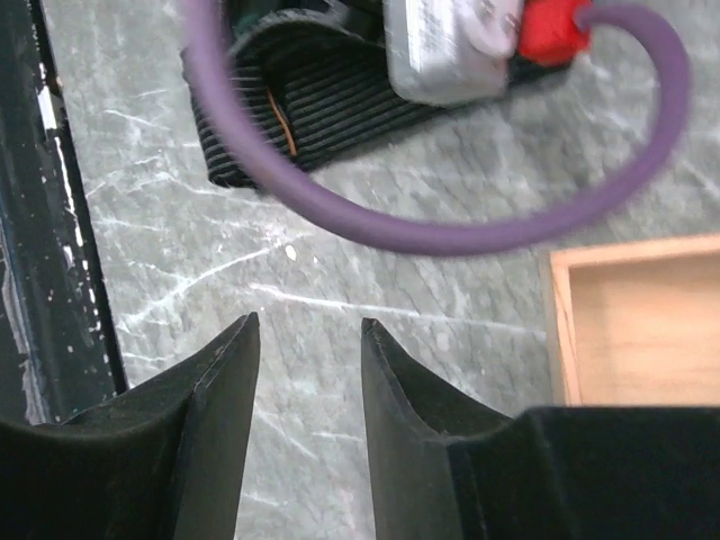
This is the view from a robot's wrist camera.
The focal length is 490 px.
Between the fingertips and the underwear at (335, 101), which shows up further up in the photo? The underwear at (335, 101)
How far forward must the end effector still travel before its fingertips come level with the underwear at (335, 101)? ~15.3 cm
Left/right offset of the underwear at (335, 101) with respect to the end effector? Right: 1.0 cm
